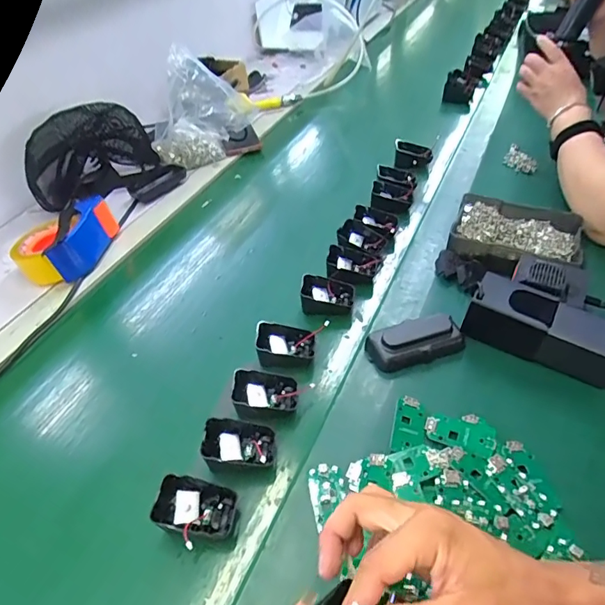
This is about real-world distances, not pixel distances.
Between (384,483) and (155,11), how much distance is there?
125.9cm

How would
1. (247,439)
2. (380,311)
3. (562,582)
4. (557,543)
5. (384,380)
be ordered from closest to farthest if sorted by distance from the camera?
1. (562,582)
2. (557,543)
3. (247,439)
4. (384,380)
5. (380,311)

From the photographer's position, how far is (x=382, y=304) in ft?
1.972

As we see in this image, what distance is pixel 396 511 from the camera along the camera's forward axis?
29.1 centimetres

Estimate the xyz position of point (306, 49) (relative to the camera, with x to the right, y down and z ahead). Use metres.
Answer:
(0.011, -0.770, 1.383)

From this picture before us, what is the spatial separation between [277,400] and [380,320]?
16.5 centimetres

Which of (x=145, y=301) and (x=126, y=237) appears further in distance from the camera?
(x=126, y=237)

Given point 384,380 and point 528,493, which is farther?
point 384,380

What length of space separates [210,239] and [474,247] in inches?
15.60

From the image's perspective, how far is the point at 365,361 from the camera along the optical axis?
1.735 ft

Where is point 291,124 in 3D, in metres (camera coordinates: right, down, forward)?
(-0.027, -0.433, 1.108)

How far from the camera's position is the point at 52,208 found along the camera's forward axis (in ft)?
2.737

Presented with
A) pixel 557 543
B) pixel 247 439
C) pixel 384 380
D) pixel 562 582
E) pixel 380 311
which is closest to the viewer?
pixel 562 582

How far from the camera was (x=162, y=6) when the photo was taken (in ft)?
3.818

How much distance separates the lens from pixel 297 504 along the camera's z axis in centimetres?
42.0

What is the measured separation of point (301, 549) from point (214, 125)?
0.757 metres

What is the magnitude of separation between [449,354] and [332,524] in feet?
0.932

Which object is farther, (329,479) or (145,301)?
(145,301)

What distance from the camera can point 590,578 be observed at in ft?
0.877

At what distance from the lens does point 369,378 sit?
509 millimetres

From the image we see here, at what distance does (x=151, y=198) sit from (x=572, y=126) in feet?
2.323

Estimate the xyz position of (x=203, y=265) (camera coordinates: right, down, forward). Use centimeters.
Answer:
(-15.2, -5.7, 69.8)

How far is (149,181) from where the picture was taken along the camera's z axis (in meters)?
0.868
